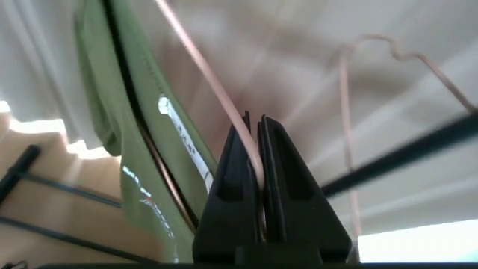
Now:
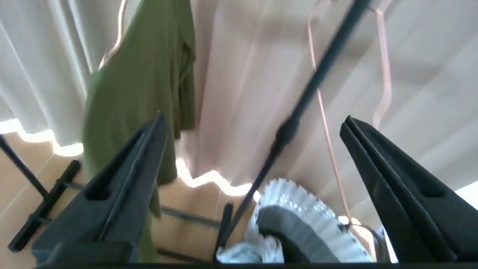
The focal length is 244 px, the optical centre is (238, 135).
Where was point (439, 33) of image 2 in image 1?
out of view
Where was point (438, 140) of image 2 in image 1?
[442, 183]
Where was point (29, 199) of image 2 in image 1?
out of view
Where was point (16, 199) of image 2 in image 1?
out of view
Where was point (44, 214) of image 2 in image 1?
out of view
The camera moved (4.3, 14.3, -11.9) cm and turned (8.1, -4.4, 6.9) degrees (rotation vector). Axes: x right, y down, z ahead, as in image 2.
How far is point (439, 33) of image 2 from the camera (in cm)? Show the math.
In image 1: out of view, so can't triangulate
Estimated depth ≈ 51.6 cm
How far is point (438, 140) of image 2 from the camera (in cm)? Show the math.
In image 1: (442, 183)
Lens distortion: small
Corrected for the turn = (442, 183) rotated by (-8.1, 4.4, -6.9) degrees = (491, 196)
Parallax in y = 196 − 140 = 56 px
Pixels from centre = 196 − 135 = 61 px
Depth = (focal length × move down − pixels from centre × move ahead) ÷ parallax = (244 × 14.3 − 61 × (-11.9)) ÷ 56 = (3489.2 − (-725.9)) ÷ 56 = 4215.1 ÷ 56 = 75.3 cm
